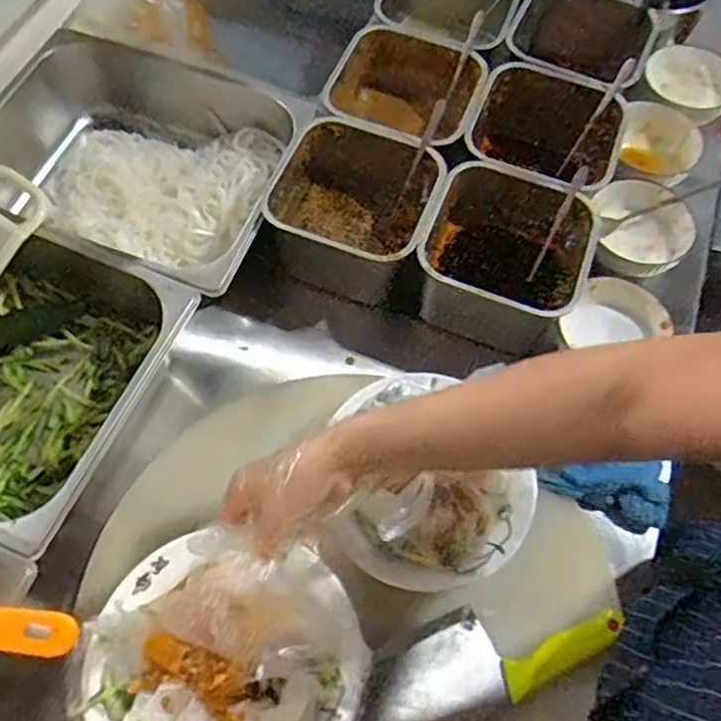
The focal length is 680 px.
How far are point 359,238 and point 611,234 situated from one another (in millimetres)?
283

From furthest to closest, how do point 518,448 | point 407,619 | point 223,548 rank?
1. point 407,619
2. point 223,548
3. point 518,448

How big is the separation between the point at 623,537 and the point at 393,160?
0.45 metres

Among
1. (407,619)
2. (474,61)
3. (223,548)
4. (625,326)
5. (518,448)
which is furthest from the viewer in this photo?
(474,61)

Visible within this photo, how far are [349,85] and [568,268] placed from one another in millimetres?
360

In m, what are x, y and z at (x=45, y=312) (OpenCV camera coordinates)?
(-0.324, -0.050, 0.706)

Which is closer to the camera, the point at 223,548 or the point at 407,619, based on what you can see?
the point at 223,548

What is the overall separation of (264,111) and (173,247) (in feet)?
0.63

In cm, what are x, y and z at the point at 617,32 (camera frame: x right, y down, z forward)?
(33.4, -42.5, 87.3)

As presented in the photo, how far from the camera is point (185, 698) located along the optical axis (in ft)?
1.52

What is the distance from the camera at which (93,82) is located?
78.9 cm

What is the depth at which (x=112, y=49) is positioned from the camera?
760 mm

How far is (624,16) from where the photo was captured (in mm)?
847

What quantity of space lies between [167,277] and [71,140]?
32.9 centimetres

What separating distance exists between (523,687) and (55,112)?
2.586ft

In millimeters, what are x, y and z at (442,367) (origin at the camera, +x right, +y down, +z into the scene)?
(92, 8, 762)

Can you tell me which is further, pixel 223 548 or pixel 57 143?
pixel 57 143

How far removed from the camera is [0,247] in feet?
2.07

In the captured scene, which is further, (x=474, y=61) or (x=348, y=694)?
(x=474, y=61)

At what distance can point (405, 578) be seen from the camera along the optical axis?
0.57 m

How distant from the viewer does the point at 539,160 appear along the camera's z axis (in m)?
0.85

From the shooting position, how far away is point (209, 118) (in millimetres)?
800

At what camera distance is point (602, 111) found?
78.5 cm
